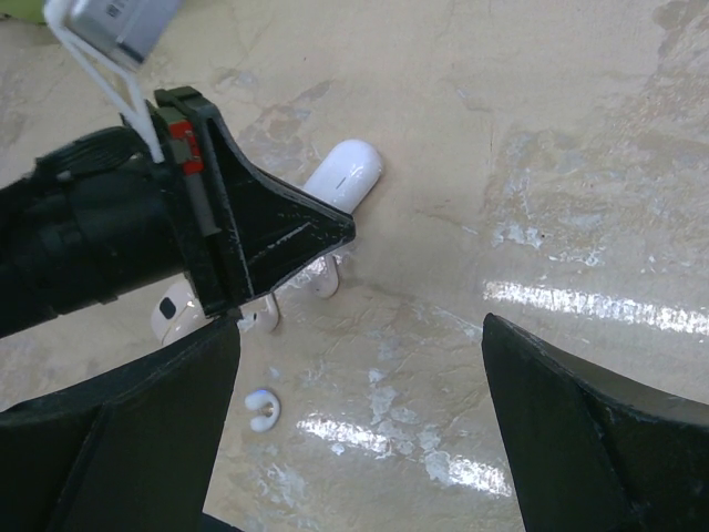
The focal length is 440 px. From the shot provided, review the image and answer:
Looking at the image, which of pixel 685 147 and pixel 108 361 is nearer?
pixel 685 147

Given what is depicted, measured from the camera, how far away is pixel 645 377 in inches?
9.00

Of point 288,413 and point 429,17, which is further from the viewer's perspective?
point 429,17

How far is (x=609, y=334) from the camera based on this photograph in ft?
0.783

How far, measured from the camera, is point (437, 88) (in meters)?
0.309

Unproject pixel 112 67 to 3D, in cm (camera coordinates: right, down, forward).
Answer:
(-8.6, -7.0, 14.8)

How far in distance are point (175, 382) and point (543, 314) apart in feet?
0.703

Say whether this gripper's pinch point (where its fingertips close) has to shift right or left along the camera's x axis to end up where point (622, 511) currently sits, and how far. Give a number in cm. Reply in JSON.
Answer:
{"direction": "right", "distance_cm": 4.4}

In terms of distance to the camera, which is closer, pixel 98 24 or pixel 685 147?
pixel 98 24

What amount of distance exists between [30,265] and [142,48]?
94mm

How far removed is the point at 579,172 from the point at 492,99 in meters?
0.077

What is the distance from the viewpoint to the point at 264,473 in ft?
0.979

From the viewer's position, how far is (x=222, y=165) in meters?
0.189

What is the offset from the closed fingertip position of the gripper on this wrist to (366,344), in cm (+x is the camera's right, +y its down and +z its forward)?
(0.3, 2.9, 14.0)

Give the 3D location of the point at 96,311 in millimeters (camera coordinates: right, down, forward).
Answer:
(-240, 35, 390)

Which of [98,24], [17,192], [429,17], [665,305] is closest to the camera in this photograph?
[98,24]

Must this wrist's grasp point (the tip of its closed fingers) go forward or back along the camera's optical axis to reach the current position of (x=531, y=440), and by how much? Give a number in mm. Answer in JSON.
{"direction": "back", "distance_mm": 44}

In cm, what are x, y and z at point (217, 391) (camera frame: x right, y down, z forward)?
(-4.2, 3.4, 12.6)

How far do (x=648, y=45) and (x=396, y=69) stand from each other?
0.532 feet

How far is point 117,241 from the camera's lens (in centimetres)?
17.3

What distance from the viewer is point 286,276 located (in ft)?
0.782

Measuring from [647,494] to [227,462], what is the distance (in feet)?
0.993

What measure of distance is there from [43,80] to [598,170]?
1.923 ft

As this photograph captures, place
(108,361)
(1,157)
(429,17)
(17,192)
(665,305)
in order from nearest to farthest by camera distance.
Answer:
(17,192)
(665,305)
(429,17)
(108,361)
(1,157)

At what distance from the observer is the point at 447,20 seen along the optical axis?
0.316m

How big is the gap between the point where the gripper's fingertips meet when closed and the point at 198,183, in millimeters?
87

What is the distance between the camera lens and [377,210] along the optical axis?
0.307m
